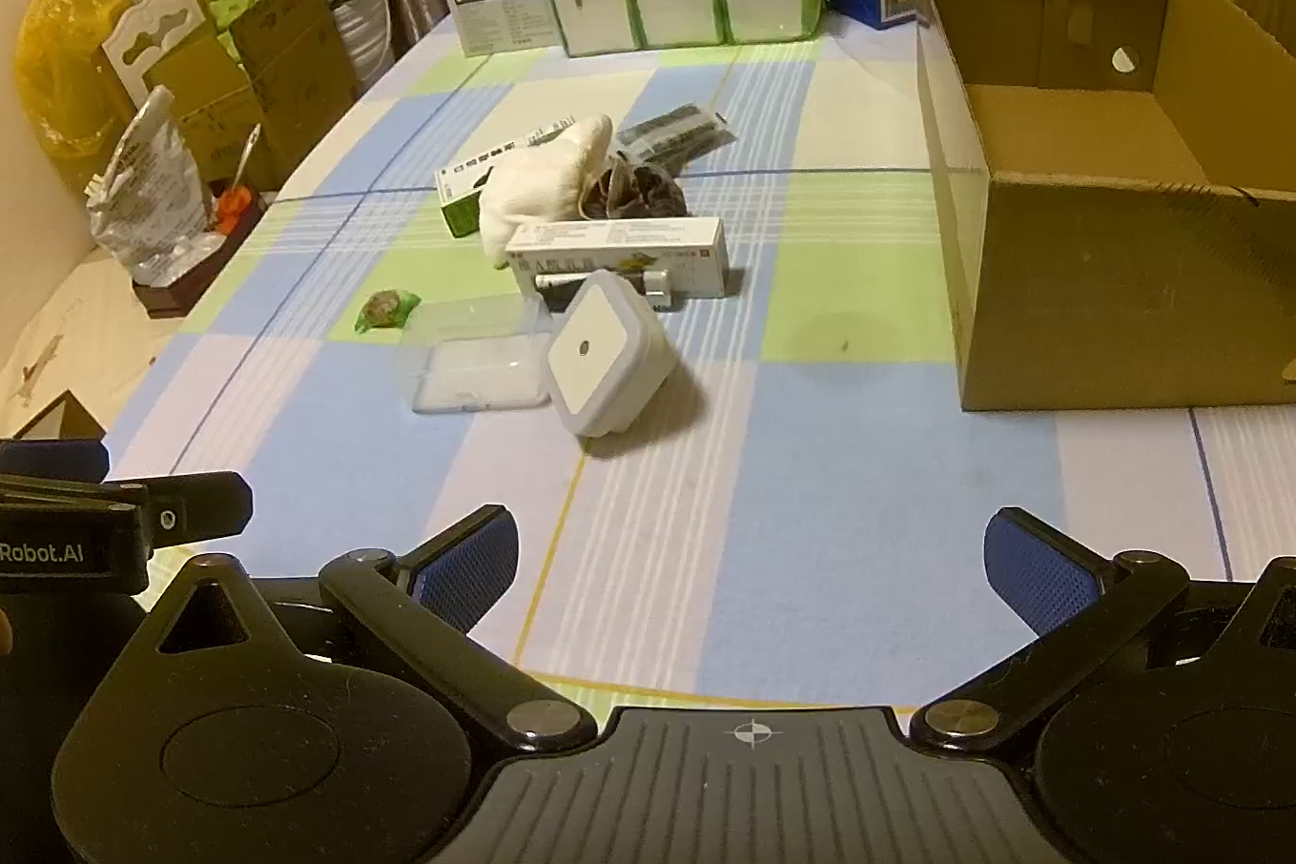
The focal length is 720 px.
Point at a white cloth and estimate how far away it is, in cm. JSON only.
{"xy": [533, 182], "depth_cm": 43.1}
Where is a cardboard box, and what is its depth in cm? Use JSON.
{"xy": [1169, 221], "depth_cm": 23.3}
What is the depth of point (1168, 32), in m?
0.461
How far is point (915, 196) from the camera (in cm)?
45.1
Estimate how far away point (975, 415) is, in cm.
32.6
